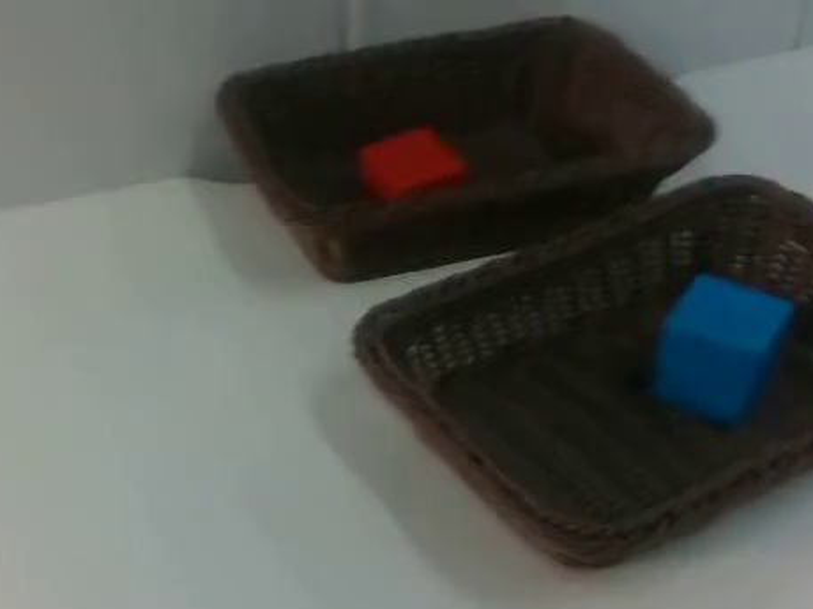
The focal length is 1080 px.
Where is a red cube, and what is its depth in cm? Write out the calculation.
Position in the image: (410, 159)
Edge pixels: (362, 176), (454, 151)
Apparent size = √((454 − 362)² + (176 − 151)²) = 95 px
True size ≈ 5.9 cm
Distance from the camera = focal length × true size / apparent size = 1080 × 5.9 / 95 = 67.1 cm
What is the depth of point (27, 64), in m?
0.697
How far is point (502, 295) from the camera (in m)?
0.596
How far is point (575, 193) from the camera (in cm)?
66.7
